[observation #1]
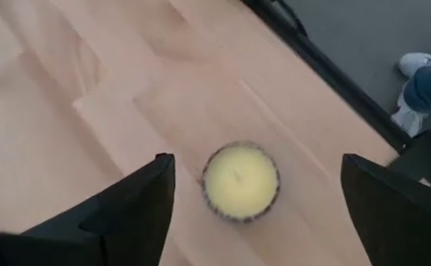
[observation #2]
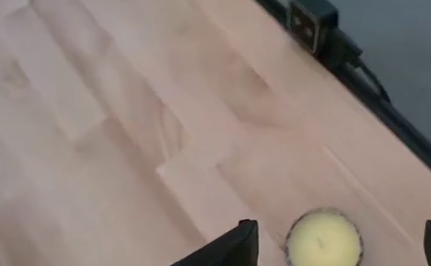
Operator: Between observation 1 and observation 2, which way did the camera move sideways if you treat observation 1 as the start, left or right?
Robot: left
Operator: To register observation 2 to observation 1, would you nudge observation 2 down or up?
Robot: up
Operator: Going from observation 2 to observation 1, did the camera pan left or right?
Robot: right
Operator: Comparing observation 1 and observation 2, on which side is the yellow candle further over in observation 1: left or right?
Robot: left
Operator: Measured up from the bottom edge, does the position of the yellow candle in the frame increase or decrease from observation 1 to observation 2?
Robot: decrease
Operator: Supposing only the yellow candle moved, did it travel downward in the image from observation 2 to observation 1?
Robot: no
